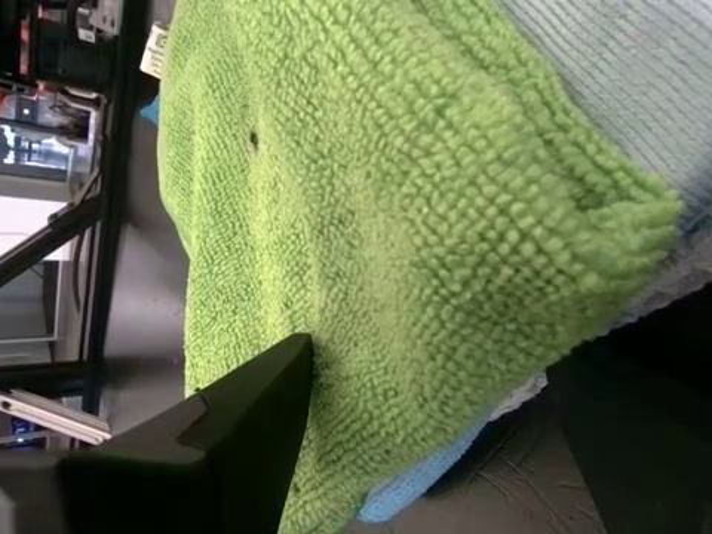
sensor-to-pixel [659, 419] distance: 0.066 metres.
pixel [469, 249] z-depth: 0.071 metres.
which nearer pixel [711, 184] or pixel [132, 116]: Pixel [711, 184].
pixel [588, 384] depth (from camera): 0.085 metres.
